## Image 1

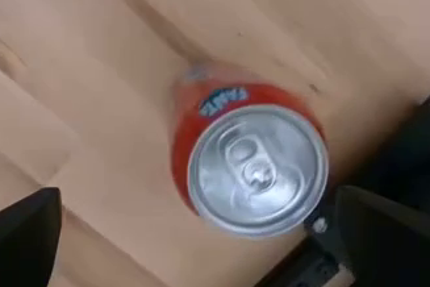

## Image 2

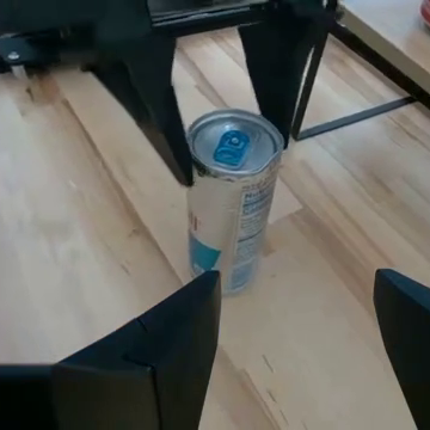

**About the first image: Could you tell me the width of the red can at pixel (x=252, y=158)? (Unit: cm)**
6

